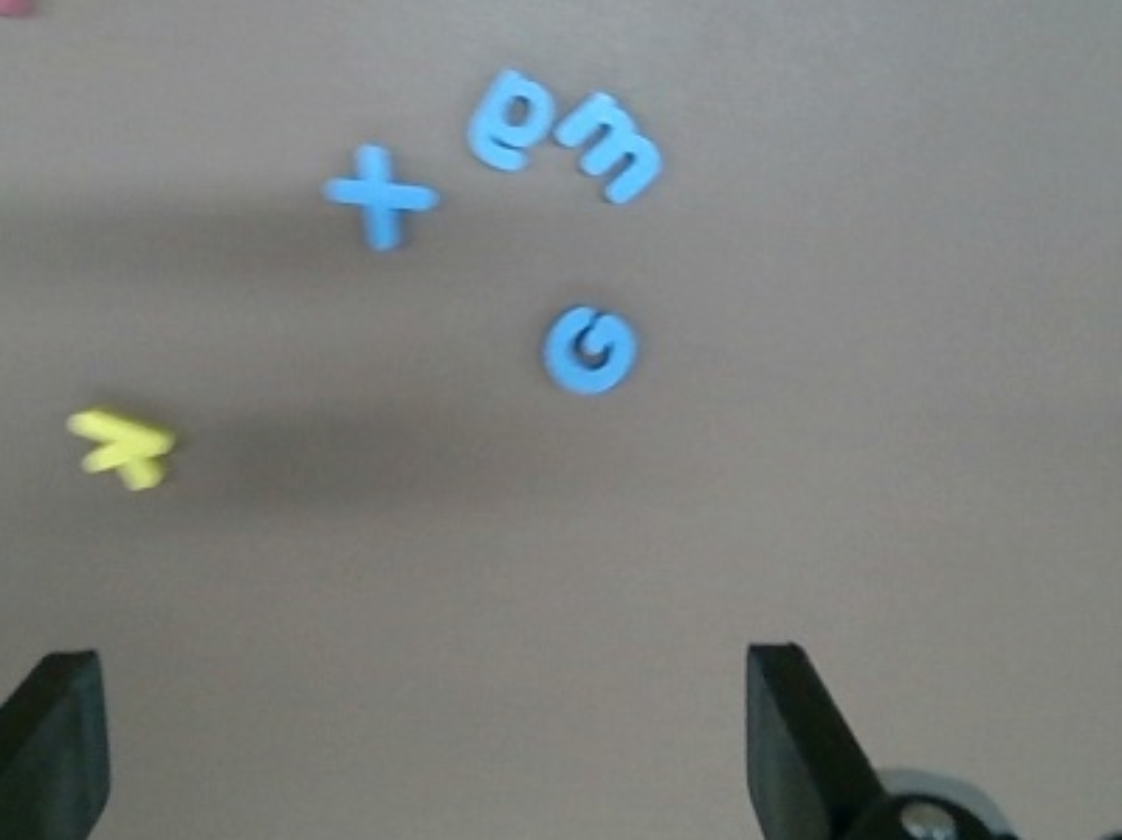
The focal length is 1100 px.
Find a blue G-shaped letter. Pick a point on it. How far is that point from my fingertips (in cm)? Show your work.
Where the fingertips would meet: pixel (428, 663), depth ≈ 16.4 cm
Blue G-shaped letter: pixel (590, 348), depth ≈ 40.7 cm
Ahead = object depth - fingertip depth = 40.7 - 16.4 = 24.3 cm
Right of the fingertips ≈ 4.4 cm
Down from the fingertips ≈ -2.9 cm
Straight-line distance = sqrt(ahead^2 + right^2 + down^2) = sqrt(24.3^2 + 4.4^2 + (-2.9)^2) = 24.9 cm
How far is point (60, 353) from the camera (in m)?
0.404
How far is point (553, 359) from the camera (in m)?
0.407
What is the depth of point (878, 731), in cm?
43.9
